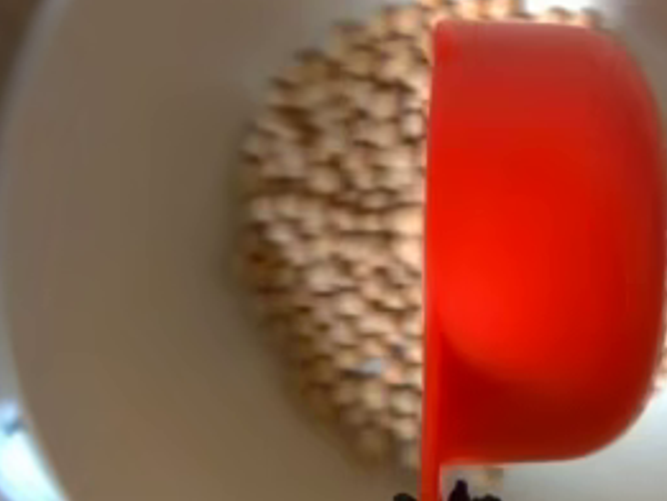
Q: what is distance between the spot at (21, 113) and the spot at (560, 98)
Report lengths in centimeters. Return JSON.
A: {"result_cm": 9.6}
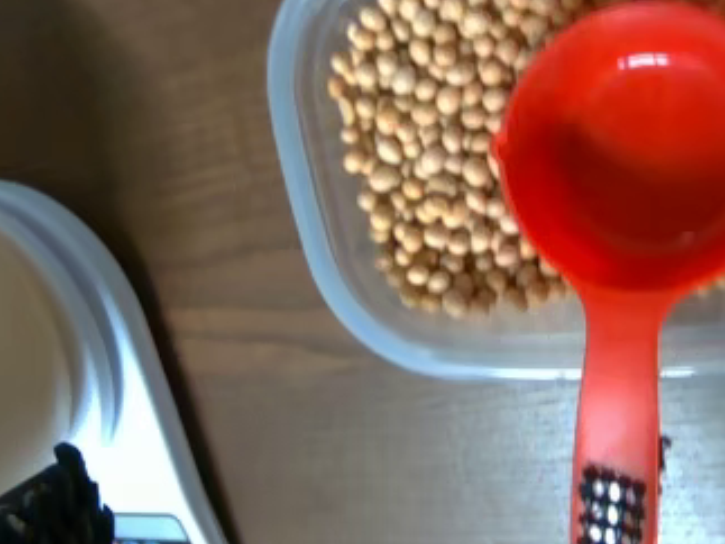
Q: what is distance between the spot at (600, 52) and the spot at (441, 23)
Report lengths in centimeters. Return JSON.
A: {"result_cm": 4.4}
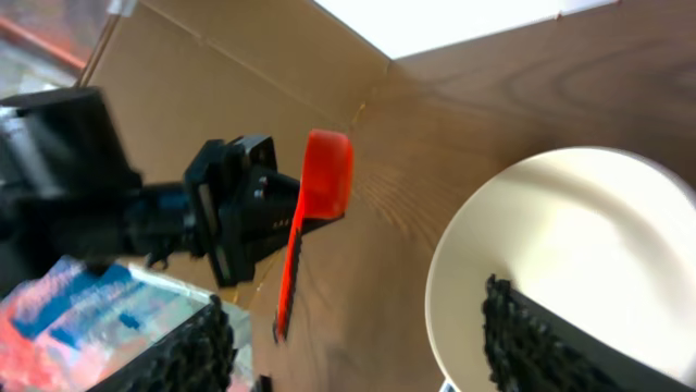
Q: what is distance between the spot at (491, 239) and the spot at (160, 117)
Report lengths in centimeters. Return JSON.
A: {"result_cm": 81.5}
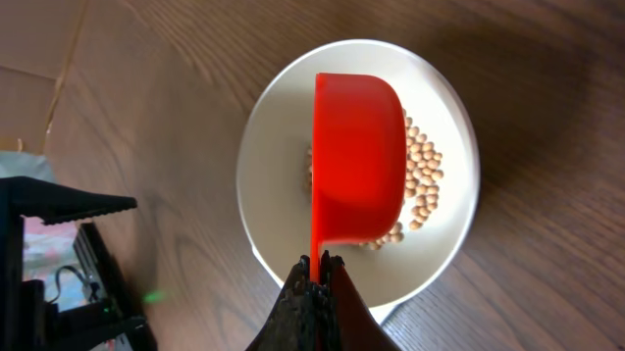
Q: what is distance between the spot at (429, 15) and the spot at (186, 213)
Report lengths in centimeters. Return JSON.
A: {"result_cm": 38.0}
